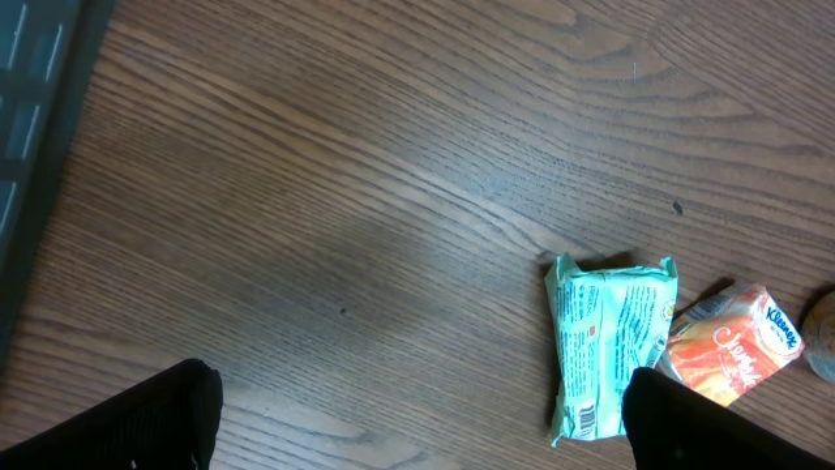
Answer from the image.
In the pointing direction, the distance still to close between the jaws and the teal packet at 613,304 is 4.9 in.
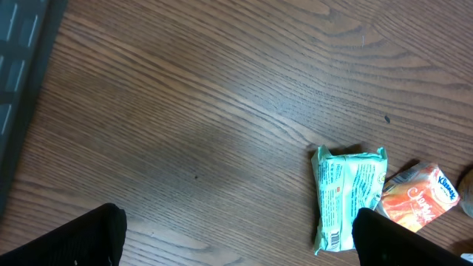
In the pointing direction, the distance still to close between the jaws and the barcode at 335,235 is 4.2 in.
